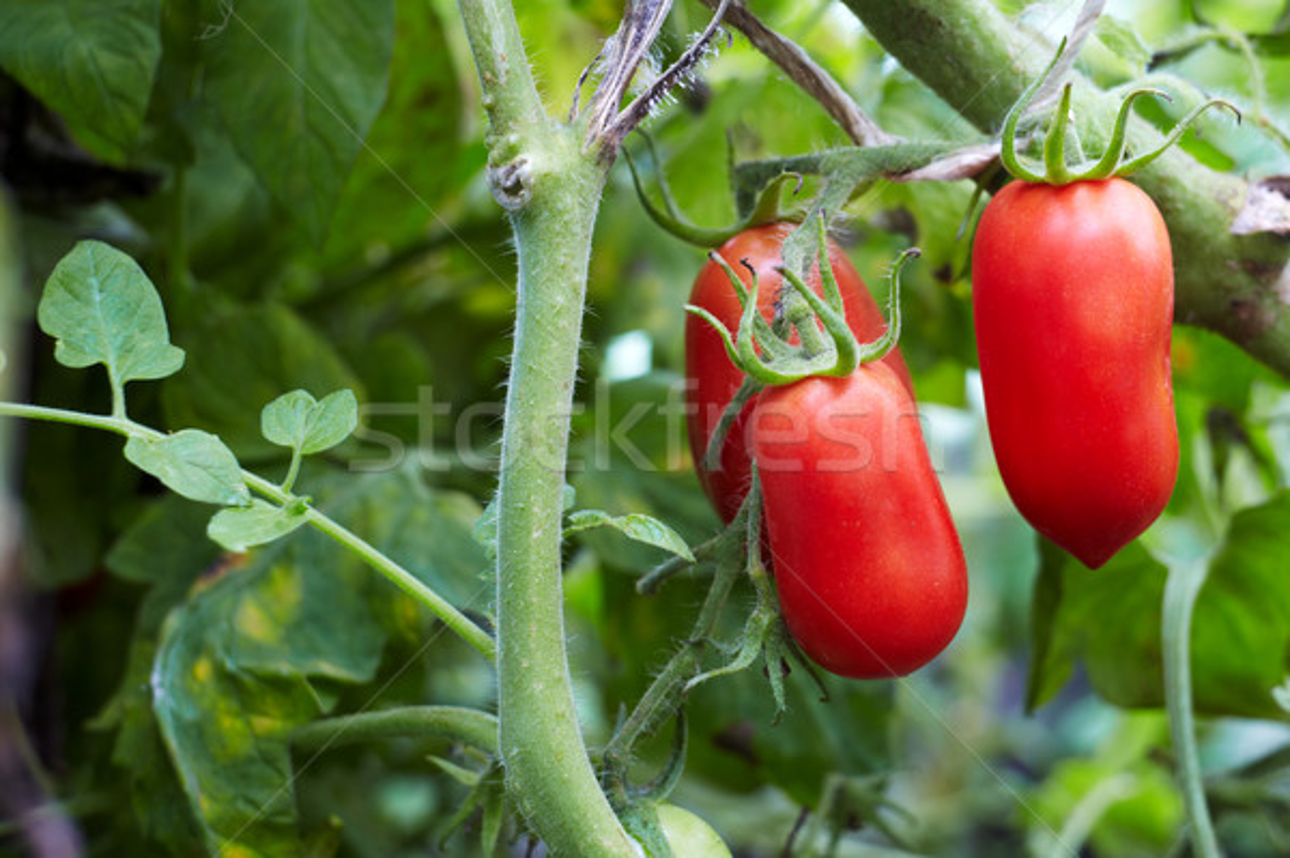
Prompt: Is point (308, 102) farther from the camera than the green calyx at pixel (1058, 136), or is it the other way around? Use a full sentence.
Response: Of point (308, 102) and the green calyx at pixel (1058, 136), the one farther from the camera is point (308, 102).

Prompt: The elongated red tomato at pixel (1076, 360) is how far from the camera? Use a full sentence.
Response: The elongated red tomato at pixel (1076, 360) is at a depth of 0.343 metres.

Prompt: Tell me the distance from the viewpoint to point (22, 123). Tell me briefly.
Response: The camera's distance to point (22, 123) comes out to 0.504 metres.

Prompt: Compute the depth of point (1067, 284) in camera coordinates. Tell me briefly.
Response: Point (1067, 284) is at a depth of 0.344 metres.

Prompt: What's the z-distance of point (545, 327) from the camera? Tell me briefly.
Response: Point (545, 327) is at a depth of 0.335 metres.

